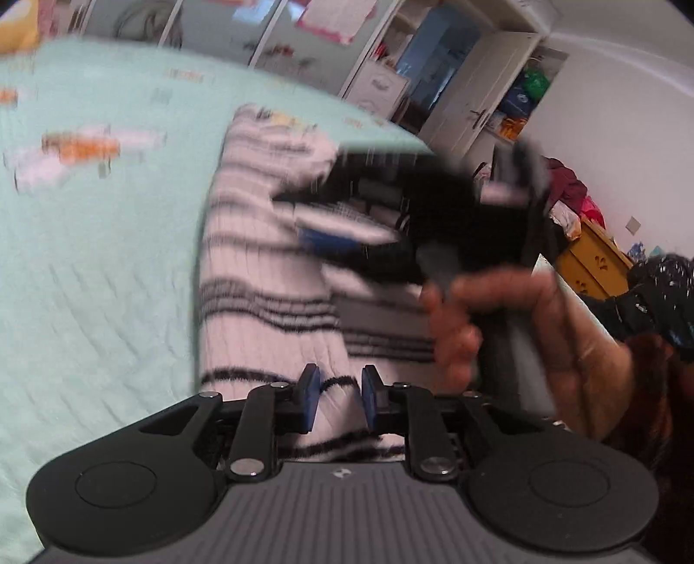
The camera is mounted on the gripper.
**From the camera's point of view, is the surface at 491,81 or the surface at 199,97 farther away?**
the surface at 491,81

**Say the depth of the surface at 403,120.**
11.8 feet.

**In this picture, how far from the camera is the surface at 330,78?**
It's about 6.3 feet away.

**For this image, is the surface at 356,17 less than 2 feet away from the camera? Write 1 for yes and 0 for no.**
0

